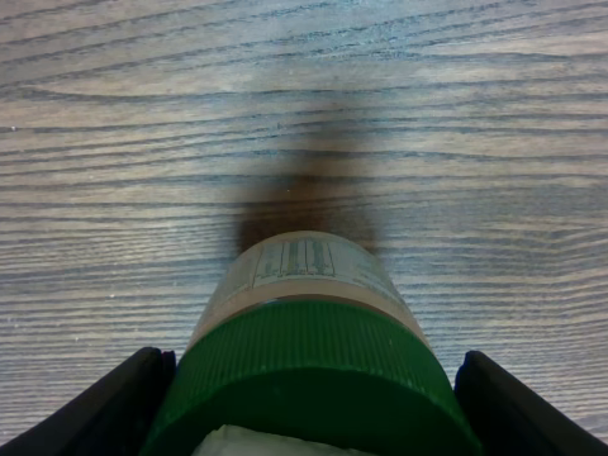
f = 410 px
Operator: Point column 449, row 124 — depth? [cm]
Robot: 15.3 cm
Operator: Point column 471, row 253 — depth? [cm]
Robot: 16.6 cm
Operator: Point column 435, row 338 — depth? [cm]
Robot: 17.8 cm
